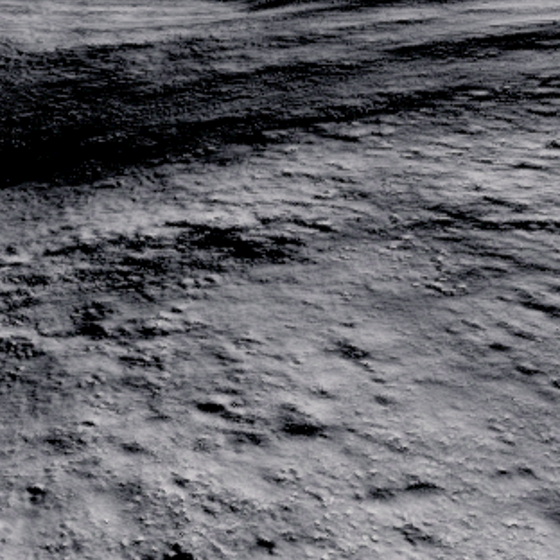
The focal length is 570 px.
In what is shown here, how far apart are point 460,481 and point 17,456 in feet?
29.6

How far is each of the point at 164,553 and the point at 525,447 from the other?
21.1 ft

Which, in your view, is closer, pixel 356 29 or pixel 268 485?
pixel 268 485

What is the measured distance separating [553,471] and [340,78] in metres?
42.1

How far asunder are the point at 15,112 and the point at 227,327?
46354mm

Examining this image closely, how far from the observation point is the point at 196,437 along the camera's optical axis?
38.2 feet

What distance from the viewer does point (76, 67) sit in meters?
65.7

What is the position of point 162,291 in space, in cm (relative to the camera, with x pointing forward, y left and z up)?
(1921, 398, -44)

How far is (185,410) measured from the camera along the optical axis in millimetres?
12628

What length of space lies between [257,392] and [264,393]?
197mm

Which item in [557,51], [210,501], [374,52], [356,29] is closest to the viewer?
[210,501]

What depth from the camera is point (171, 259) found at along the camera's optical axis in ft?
71.9

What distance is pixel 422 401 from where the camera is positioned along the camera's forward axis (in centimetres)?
1167

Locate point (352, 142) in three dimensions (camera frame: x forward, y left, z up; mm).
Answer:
(32015, -3903, 7370)

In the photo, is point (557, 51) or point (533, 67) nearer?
point (533, 67)

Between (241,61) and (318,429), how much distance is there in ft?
173

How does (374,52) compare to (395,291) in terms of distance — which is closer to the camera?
(395,291)

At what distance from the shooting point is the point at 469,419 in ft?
35.9

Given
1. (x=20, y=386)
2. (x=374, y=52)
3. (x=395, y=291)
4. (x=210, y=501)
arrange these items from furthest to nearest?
(x=374, y=52) → (x=395, y=291) → (x=20, y=386) → (x=210, y=501)

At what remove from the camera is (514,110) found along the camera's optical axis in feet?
108

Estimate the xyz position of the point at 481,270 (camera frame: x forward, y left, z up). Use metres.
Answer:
(16.77, -5.78, 0.23)

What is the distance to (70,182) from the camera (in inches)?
1455

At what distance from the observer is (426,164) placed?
87.9 ft
